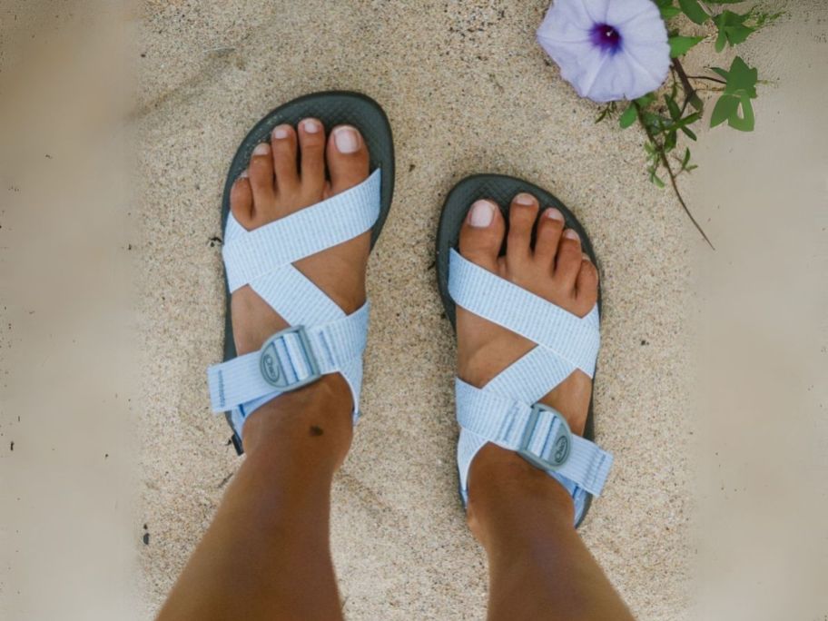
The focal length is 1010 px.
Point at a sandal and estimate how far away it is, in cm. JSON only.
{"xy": [289, 285], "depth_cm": 64.4}
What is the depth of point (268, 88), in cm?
64.8
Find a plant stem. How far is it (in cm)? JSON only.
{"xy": [671, 174], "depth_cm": 64.7}
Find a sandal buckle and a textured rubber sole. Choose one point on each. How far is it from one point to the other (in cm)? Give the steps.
Sandal buckle: at (550, 442), depth ≈ 63.0 cm
Textured rubber sole: at (330, 118), depth ≈ 64.3 cm
Difference in the image plane ≈ 24.8 cm
Depth difference = 64.3 - 63.0 = 1.3 cm
Straight-line distance = √(difference in the image plane² + depth difference²) = √(24.8² + 1.3²) = 24.8 cm
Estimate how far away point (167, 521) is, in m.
0.68
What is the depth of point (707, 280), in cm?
66.7
